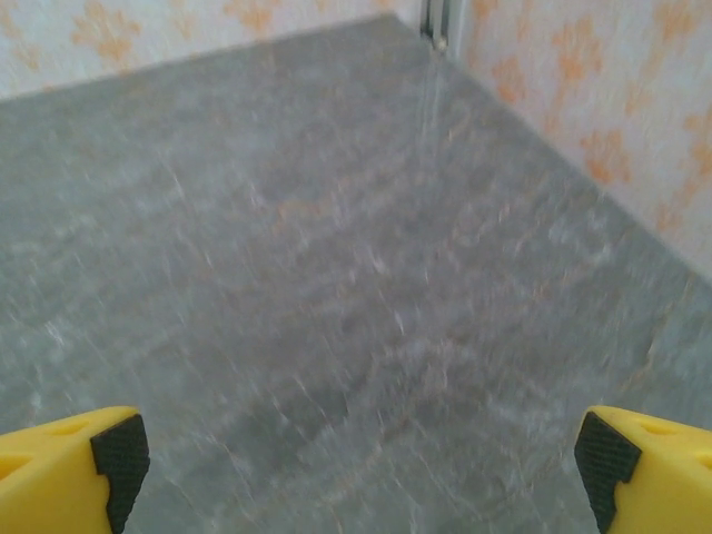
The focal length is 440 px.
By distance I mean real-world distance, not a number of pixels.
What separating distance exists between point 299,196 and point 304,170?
2.8 cm

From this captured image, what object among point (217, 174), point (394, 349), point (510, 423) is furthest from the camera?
point (217, 174)

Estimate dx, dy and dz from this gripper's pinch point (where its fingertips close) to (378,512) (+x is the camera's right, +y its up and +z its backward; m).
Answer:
(0.007, -0.069, -0.087)

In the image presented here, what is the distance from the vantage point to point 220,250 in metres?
0.28

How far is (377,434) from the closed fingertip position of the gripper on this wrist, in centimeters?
11.7

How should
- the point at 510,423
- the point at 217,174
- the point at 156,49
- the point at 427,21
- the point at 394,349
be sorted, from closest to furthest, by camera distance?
the point at 510,423 < the point at 394,349 < the point at 217,174 < the point at 156,49 < the point at 427,21

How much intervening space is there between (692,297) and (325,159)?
0.822 feet

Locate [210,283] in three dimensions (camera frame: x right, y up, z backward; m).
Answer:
(-0.090, -0.012, -0.261)

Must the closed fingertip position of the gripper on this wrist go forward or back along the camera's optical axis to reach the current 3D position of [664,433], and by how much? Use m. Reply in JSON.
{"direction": "back", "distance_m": 0.017}

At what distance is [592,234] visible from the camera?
27.3 cm

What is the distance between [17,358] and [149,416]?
0.09 meters

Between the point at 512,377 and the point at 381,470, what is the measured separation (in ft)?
0.26

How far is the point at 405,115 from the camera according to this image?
14.37 inches

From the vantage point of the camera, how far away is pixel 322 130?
356mm

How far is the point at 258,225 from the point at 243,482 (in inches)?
6.23

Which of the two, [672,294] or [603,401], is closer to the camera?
[603,401]

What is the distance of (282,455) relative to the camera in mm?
197

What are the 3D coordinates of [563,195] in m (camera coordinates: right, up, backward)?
(0.139, 0.047, -0.296)

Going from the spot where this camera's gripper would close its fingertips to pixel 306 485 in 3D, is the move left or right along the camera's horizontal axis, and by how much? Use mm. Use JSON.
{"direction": "left", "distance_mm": 24}

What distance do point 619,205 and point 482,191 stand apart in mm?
90

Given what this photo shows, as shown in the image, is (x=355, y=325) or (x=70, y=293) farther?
(x=70, y=293)

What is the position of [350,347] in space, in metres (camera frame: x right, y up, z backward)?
(-0.005, -0.045, -0.230)

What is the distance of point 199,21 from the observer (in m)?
0.43

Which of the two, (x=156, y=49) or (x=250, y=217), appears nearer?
(x=250, y=217)

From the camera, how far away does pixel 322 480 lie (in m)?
0.19

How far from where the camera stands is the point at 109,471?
80 millimetres

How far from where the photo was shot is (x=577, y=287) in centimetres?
24.8
